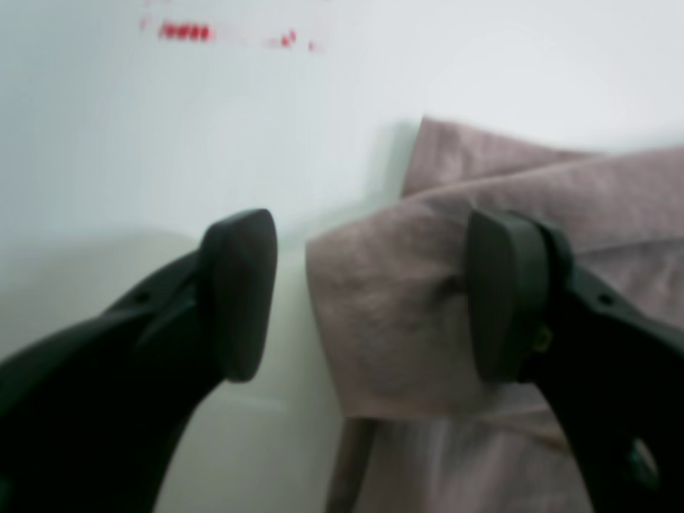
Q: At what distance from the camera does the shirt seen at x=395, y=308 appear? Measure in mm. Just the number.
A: 113
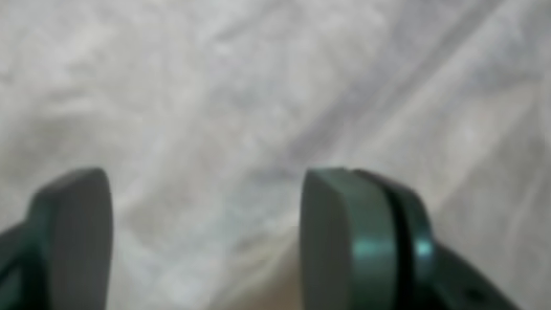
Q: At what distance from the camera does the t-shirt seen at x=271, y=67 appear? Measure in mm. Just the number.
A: 139
